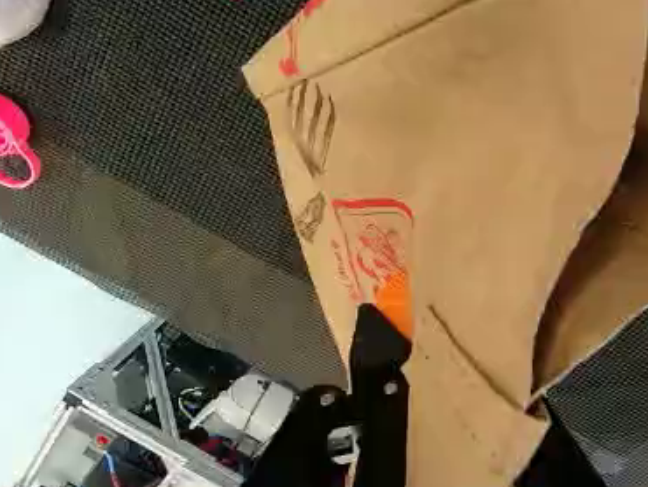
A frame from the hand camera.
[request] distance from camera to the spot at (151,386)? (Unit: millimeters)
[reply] 733
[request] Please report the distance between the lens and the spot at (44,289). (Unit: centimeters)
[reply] 139.4
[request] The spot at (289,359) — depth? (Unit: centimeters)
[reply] 46.4
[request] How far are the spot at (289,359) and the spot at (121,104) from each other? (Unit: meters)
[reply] 0.284
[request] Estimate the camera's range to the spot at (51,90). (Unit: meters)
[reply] 0.404
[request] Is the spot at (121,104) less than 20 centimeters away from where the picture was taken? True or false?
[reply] False.
